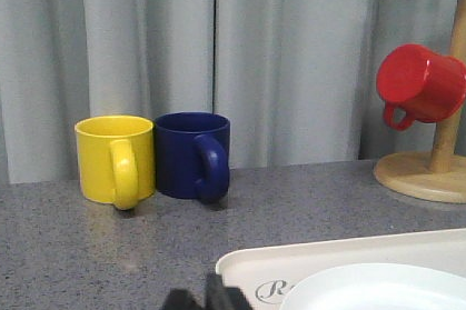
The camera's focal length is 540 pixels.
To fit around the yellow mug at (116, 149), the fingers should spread 0.082 metres.
